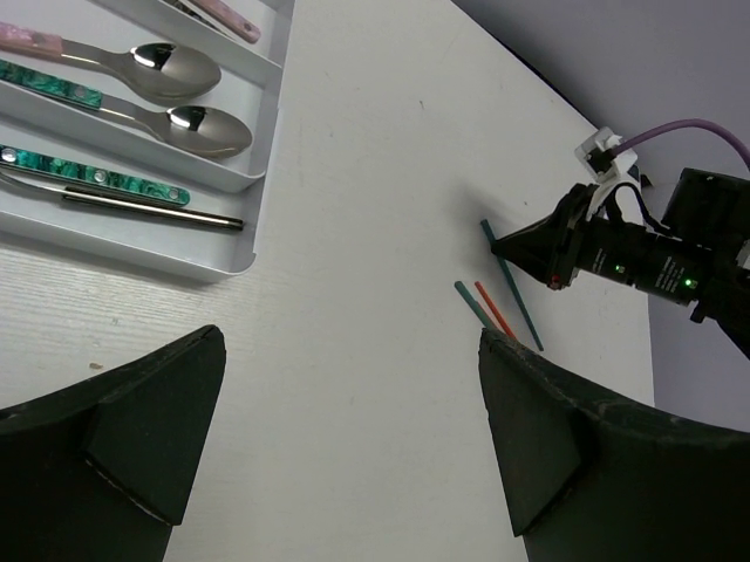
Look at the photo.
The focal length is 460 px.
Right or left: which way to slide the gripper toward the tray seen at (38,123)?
left
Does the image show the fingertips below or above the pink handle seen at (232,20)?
below
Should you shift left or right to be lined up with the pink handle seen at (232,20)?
left
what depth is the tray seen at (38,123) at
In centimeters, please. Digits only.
27.5
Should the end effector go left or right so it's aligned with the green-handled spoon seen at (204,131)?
left
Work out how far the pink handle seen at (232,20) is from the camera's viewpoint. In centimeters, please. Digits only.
36.4
